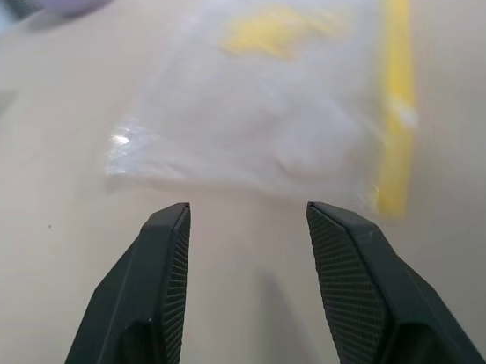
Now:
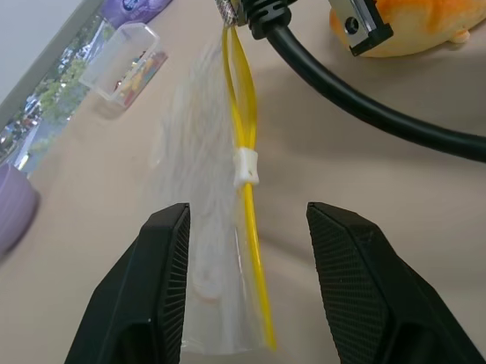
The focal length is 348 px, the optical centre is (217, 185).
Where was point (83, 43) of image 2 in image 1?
out of view
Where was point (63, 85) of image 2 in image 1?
out of view
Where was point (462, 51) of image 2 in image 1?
out of view
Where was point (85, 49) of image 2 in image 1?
out of view
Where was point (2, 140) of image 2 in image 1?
out of view
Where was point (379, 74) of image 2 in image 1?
out of view
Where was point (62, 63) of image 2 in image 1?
out of view
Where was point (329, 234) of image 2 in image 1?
on the gripper
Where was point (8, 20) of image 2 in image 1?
out of view
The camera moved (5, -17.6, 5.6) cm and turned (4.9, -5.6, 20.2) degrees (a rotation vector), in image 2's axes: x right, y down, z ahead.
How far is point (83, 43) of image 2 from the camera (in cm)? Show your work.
In image 1: out of view, so can't triangulate
Estimated depth ≈ 69.0 cm
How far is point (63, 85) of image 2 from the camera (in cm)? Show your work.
In image 1: out of view, so can't triangulate
Estimated depth ≈ 69.1 cm
